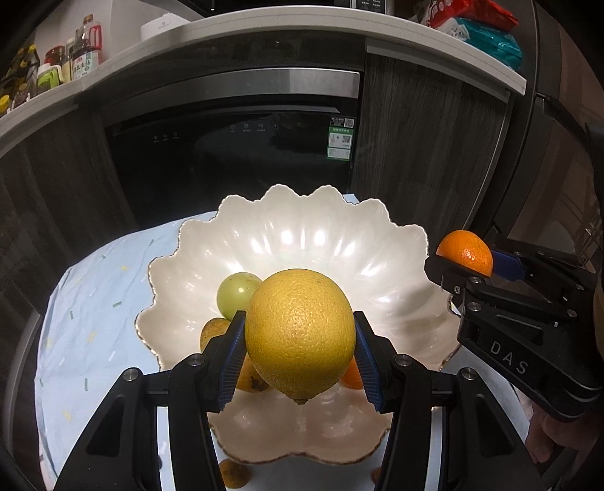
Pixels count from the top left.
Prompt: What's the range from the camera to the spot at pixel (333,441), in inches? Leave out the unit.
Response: 4.5

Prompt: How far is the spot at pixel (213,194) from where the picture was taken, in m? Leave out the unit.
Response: 0.489

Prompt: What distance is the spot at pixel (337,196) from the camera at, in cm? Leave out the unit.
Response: 27.6

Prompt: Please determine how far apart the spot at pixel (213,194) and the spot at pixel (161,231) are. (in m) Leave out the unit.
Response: 0.200

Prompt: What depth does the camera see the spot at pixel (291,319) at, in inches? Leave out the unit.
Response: 3.3

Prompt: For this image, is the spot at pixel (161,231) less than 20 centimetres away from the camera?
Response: No.

